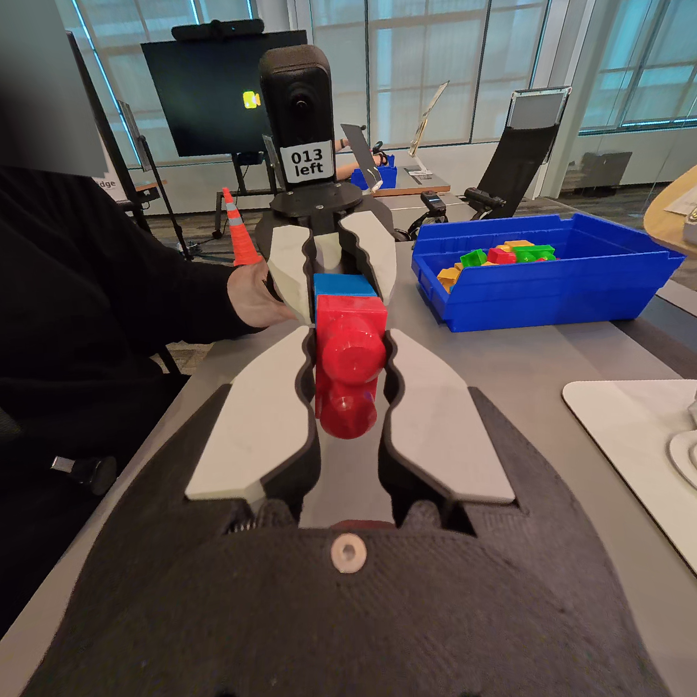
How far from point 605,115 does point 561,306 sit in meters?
5.695

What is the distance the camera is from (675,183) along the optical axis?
0.835 ft

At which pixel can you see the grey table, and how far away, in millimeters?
[490,362], 365 millimeters

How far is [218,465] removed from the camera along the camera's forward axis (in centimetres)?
6.9

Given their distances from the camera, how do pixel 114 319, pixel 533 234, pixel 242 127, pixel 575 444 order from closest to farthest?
pixel 575 444
pixel 114 319
pixel 533 234
pixel 242 127

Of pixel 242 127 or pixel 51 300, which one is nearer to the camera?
pixel 51 300

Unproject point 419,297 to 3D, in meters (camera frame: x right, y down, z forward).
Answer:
(0.125, -0.089, 0.516)

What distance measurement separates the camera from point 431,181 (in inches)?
76.61

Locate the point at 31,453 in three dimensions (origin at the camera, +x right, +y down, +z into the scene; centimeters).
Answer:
(-22.5, 7.4, 20.7)

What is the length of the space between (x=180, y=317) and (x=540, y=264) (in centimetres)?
45.5

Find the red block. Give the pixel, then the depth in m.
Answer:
[350,358], 0.116 m

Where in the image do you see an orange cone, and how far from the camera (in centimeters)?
[241,237], 266.5 centimeters

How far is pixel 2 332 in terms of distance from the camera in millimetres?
204

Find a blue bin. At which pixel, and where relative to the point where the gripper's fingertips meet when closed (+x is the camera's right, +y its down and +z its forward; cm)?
[547,298], offset (26.2, -5.9, 24.1)

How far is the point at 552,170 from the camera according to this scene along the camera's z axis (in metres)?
4.249

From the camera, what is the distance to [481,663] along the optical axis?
0.040 meters

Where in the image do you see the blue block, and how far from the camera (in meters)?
[341,284], 0.159 meters

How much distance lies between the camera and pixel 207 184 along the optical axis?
15.198ft

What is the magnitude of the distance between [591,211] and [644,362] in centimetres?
464.2

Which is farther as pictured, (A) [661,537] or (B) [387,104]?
(B) [387,104]

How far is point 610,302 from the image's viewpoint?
396 millimetres

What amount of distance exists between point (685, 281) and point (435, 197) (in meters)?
2.399
